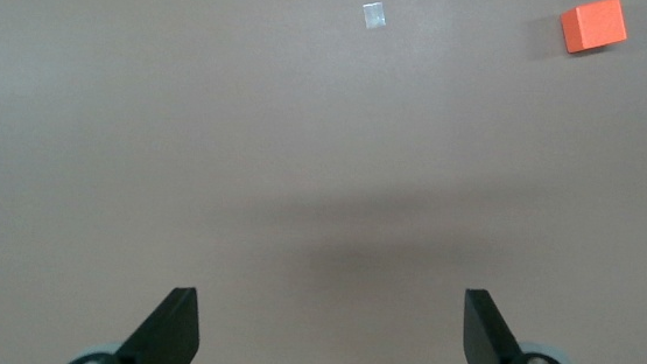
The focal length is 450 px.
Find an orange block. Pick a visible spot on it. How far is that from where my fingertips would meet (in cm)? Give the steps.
Where the fingertips would meet: at (333, 298), depth ≈ 16.4 cm
Orange block: at (595, 23), depth ≈ 51.1 cm
Ahead = object depth − fingertip depth = 51.1 − 16.4 = 34.7 cm
Right of the fingertips ≈ 27.6 cm
Down from the fingertips ≈ -18.0 cm
Distance = √(ahead² + right² + down²) = √(34.7² + 27.6² + (-18.0)²) = 47.9 cm
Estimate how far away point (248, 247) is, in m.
0.59
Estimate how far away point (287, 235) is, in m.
0.59
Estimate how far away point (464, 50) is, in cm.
56.1
